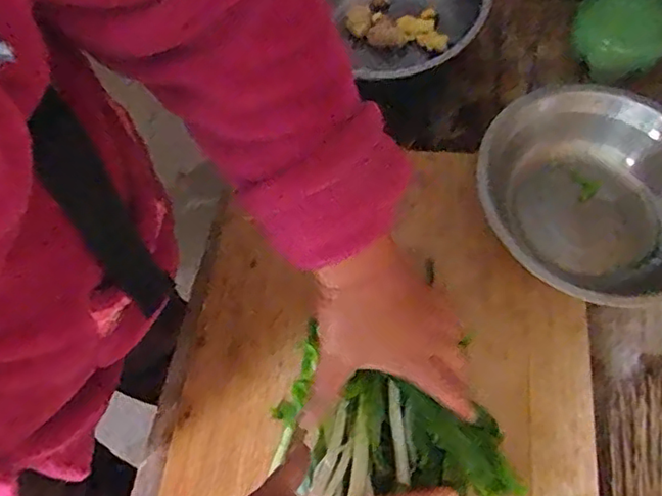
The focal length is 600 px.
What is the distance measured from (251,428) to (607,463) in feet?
0.957

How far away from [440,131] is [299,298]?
0.273 m

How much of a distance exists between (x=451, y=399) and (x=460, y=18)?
464mm

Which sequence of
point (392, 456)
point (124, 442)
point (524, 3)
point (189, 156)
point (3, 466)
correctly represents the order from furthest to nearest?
point (124, 442), point (524, 3), point (189, 156), point (392, 456), point (3, 466)

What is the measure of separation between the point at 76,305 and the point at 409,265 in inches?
10.84

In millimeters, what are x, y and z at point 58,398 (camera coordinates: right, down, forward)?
(-155, 86, 356)

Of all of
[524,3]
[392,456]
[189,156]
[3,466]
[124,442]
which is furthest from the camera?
[124,442]

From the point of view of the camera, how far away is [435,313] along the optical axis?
48.3cm

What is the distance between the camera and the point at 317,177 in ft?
1.190

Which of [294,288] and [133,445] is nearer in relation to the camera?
[294,288]

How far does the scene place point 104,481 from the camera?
2.801 feet

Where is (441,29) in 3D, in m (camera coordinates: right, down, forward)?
(0.136, -0.268, 0.731)

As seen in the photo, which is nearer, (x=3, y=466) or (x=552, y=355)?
(x=3, y=466)

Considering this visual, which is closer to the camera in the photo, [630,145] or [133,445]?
[630,145]

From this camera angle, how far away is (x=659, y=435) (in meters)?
0.474

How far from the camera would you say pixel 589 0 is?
682 millimetres

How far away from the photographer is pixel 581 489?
46.1 cm

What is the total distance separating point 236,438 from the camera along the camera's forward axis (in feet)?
1.684

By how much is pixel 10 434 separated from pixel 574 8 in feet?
2.311

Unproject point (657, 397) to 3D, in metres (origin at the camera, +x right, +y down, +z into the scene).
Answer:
(0.272, 0.125, 0.487)

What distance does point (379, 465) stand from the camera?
46.3 centimetres

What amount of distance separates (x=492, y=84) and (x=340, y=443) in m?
0.432

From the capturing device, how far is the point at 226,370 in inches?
21.38
